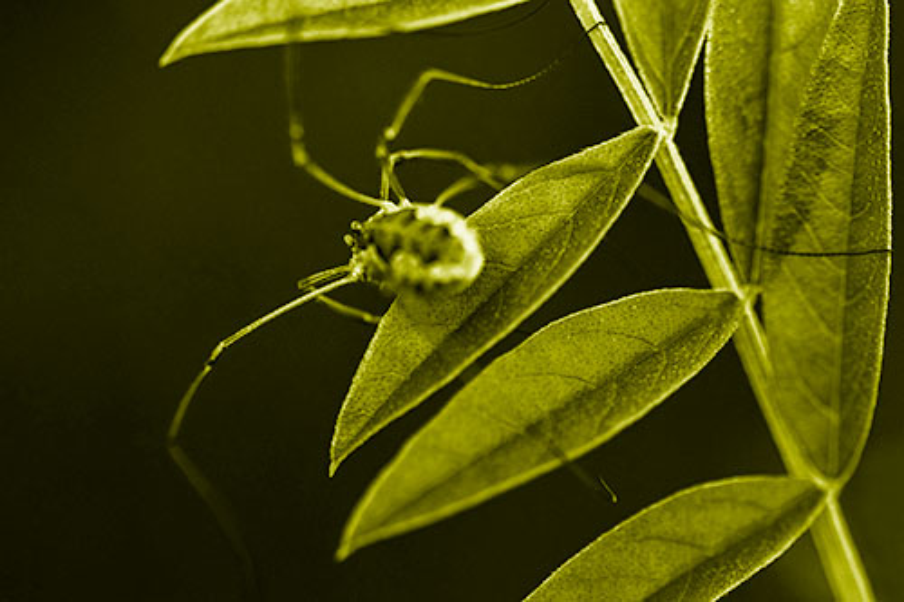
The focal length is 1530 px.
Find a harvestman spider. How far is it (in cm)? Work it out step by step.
Pixel: (400, 246)
Endpoints: (167, 436), (563, 56)
Size in the image = √((563 − 167)² + (436 − 56)²) = 549 px
Actual size ≈ 2.2 cm
Distance = focal length × actual size / size in the image = 1530 × 2.2 / 549 = 6.1 cm
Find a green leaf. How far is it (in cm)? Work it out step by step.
Pixel: (545, 405)
Endpoints: (339, 554), (729, 293)
Size in the image = √((729 − 339)² + (554 − 293)²) = 469 px
Actual size ≈ 1.6 cm
Distance = focal length × actual size / size in the image = 1530 × 1.6 / 469 = 5.2 cm
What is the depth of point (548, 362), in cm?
5.4
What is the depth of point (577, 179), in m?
0.056
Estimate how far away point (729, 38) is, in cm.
5.7
